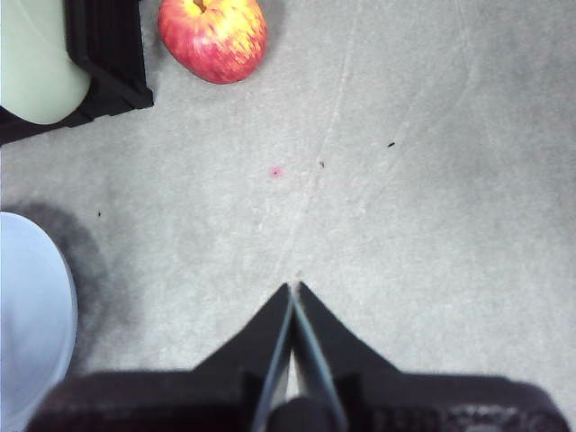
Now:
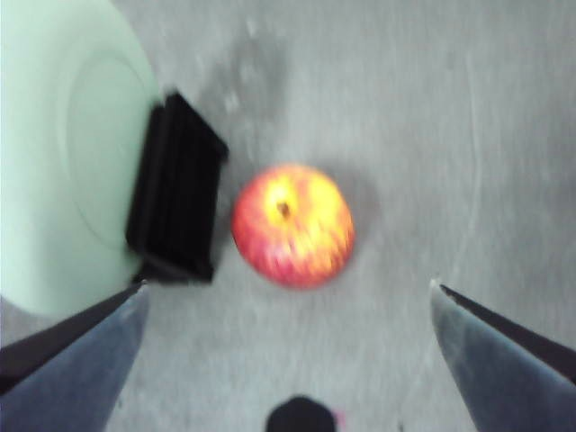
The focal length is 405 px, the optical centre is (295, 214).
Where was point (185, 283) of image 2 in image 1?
[130, 109]
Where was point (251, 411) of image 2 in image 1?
[210, 187]
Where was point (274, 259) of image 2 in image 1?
[199, 44]
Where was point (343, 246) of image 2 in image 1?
[256, 28]
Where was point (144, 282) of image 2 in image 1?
[93, 117]
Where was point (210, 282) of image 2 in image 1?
[152, 104]
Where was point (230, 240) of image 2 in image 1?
[162, 65]
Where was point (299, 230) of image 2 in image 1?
[216, 14]
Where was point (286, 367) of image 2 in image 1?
[231, 149]
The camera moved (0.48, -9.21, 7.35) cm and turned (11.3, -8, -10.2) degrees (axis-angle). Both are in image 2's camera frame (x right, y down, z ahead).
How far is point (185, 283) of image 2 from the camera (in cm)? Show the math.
In image 1: (130, 109)
Lens distortion: small
Corrected for the turn = (130, 109) rotated by (-11.3, 8, 10.2) degrees = (210, 173)
Shift in y = 173 - 283 = -110 px
Pixels from centre = 173 - 214 = -41 px
Depth = (focal length * move down - pixels from centre * move ahead) / shift = (405 * (-9.21) - (-41) * 7.35) / (-110) = (-3730.05 - (-301.35)) / (-110) = -3428.7 / (-110) = 31.2 cm
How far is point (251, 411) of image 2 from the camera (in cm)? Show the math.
In image 1: (210, 187)
Lens distortion: small
Corrected for the turn = (210, 187) rotated by (-11.3, 8, 10.2) degrees = (266, 257)
Shift in y = 257 - 411 = -154 px
Pixels from centre = 257 - 214 = 43 px
Depth = (focal length * move down - pixels from centre * move ahead) / shift = (405 * (-9.21) - 43 * 7.35) / (-154) = (-3730.05 - 316.05) / (-154) = -4046.1 / (-154) = 26.3 cm
